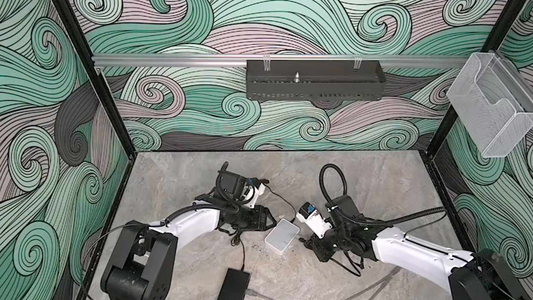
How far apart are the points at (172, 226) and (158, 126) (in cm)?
74.6
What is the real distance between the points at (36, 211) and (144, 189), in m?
0.38
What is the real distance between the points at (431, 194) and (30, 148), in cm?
121.7
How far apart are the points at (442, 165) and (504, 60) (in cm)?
43.4
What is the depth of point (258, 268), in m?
0.93
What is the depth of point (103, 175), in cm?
108.9
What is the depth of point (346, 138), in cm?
124.8
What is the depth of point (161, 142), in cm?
126.0
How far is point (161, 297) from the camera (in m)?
0.52
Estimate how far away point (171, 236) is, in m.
0.51
